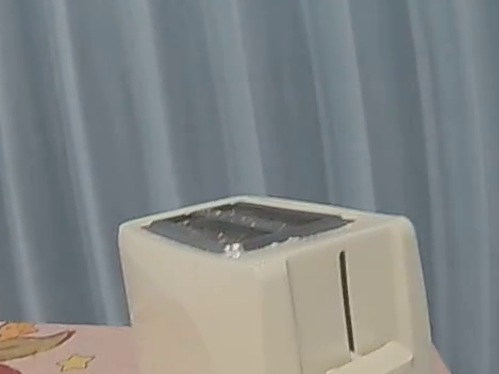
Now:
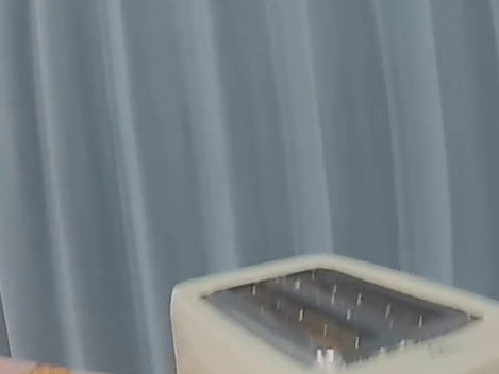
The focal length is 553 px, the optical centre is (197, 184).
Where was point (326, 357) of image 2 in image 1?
[232, 247]
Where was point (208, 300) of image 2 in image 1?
[146, 228]
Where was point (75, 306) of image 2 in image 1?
[33, 281]
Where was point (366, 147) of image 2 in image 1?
[295, 117]
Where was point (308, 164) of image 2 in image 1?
[242, 134]
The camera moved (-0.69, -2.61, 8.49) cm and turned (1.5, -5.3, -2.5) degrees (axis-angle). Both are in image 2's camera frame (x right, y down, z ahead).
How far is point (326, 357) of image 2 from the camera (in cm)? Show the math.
In image 1: (232, 247)
Lens distortion: too large to triangulate
Estimated depth ≈ 22.0 cm
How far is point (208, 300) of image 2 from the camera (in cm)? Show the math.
In image 1: (146, 228)
Lens distortion: small
Without the rotation = (146, 228) rotated by (-1.5, 5.3, 2.5) degrees = (195, 241)
Parallax in y = 241 - 300 = -59 px
Pixels from centre = 241 - 184 = 57 px
Depth = (focal length · move down - pixels from centre · move ahead) / parallax = (553 · (-2.61) - 57 · 8.49) / (-59) = (-1443.33 - 483.93) / (-59) = -1927.26 / (-59) = 32.7 cm
